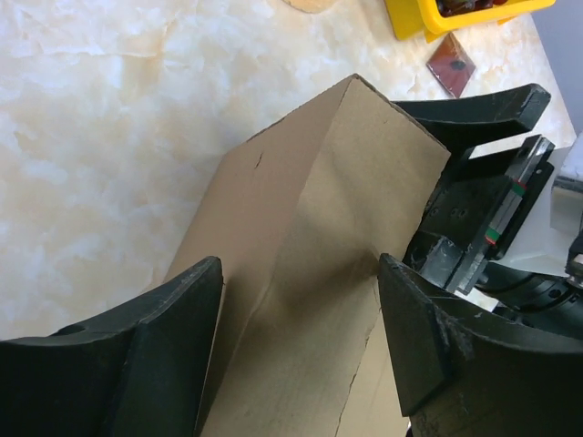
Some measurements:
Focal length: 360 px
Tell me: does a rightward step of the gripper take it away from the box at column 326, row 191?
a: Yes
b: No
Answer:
b
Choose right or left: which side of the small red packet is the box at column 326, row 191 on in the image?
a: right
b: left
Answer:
b
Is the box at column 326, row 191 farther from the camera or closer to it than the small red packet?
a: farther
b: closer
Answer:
b
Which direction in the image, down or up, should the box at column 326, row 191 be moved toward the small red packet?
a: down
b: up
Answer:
b
